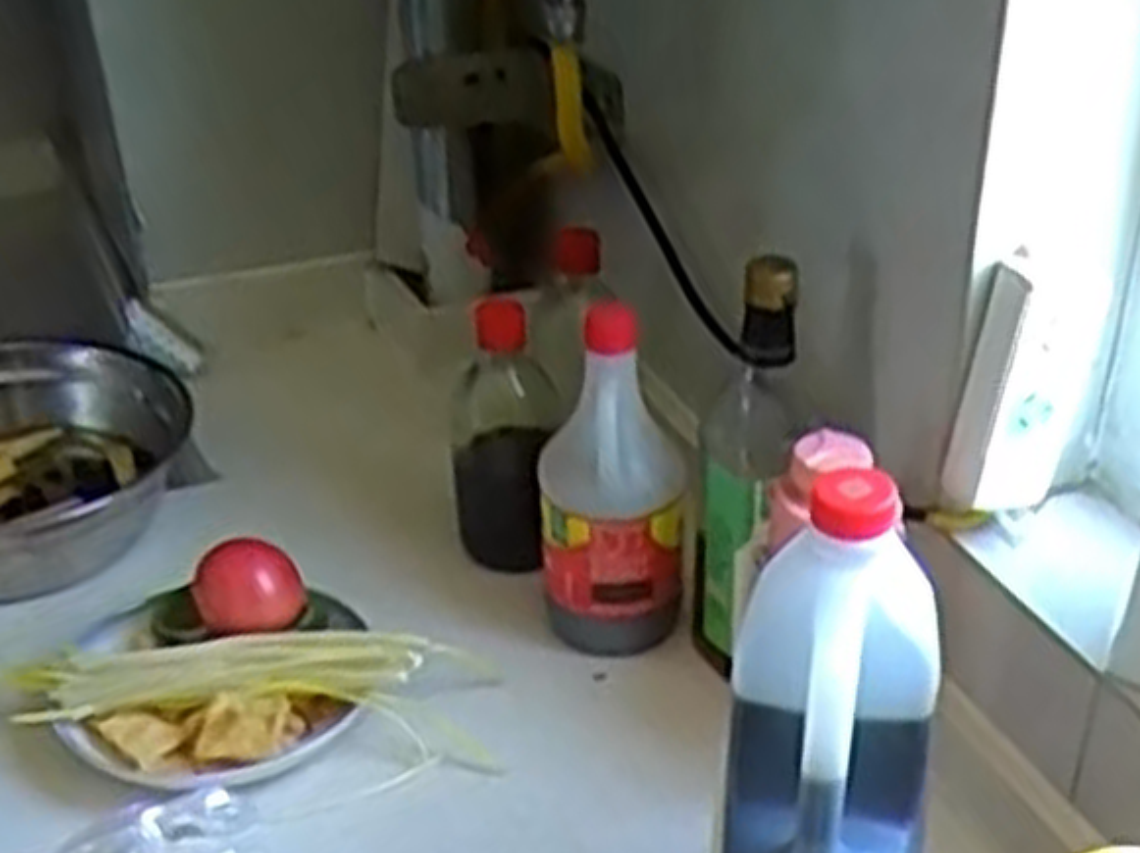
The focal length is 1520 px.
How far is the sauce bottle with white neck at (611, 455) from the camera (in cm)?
90.0
